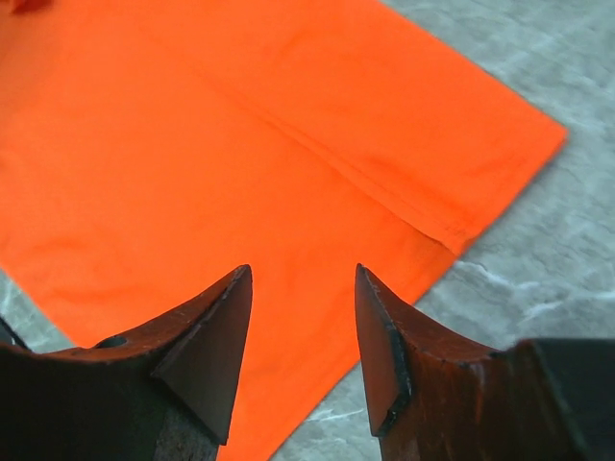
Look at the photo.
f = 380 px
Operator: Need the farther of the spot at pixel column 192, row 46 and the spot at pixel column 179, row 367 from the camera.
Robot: spot at pixel column 192, row 46
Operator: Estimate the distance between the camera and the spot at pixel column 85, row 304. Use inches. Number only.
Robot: 13
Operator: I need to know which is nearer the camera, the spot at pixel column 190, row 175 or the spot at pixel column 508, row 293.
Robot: spot at pixel column 508, row 293
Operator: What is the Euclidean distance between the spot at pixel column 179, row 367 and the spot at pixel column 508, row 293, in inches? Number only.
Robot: 8
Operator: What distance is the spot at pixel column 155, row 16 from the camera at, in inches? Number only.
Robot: 11
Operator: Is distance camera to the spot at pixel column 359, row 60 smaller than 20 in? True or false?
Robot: True.
